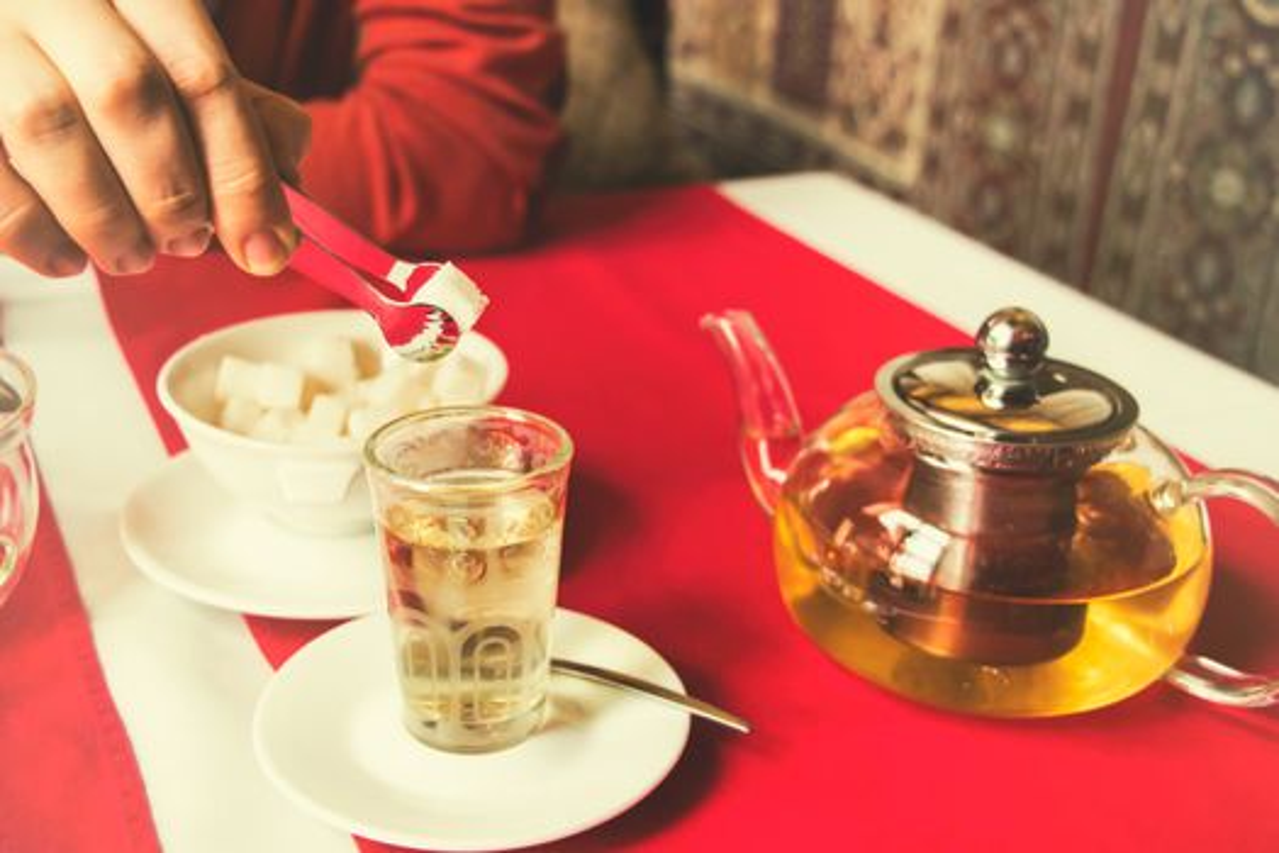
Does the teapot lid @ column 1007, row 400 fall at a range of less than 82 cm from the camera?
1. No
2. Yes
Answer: 2
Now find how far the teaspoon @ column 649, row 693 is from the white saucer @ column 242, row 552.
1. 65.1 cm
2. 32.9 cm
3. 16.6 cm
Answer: 3
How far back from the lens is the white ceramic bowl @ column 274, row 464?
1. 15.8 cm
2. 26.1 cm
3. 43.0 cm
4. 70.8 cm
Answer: 4
